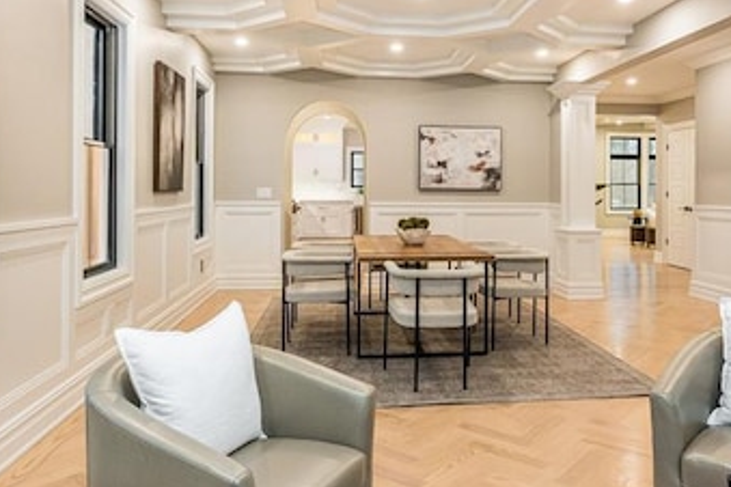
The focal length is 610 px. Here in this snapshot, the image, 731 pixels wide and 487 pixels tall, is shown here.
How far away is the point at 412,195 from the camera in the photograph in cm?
790

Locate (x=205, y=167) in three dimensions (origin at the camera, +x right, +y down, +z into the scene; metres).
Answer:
(-1.80, -0.90, 7.22)

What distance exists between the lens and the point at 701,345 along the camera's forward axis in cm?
212

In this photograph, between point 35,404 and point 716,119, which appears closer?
point 35,404

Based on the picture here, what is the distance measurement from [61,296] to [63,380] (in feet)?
1.51

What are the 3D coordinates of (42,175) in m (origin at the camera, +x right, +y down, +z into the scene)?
(-1.61, -0.36, 3.25)

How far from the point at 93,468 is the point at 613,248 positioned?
11.5m

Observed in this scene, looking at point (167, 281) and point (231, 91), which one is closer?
point (167, 281)

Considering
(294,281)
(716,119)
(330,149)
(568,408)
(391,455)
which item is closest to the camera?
(391,455)

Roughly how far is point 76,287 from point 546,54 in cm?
504

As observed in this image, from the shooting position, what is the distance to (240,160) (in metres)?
7.75

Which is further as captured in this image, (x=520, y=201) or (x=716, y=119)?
(x=520, y=201)

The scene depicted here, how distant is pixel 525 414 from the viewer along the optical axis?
3.37 metres

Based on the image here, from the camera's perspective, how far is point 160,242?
5383 mm

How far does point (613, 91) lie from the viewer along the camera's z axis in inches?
339

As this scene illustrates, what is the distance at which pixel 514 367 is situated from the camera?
4.22 meters

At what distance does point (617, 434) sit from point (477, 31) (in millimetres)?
3748

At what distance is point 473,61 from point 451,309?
381cm

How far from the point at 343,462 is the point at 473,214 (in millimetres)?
6303

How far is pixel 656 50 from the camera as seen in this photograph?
512cm

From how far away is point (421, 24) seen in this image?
561 cm

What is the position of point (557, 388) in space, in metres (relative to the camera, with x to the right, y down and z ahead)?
(1.18, 0.88, 3.73)

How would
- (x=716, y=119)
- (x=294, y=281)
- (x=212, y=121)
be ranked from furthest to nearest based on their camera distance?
(x=212, y=121) → (x=716, y=119) → (x=294, y=281)
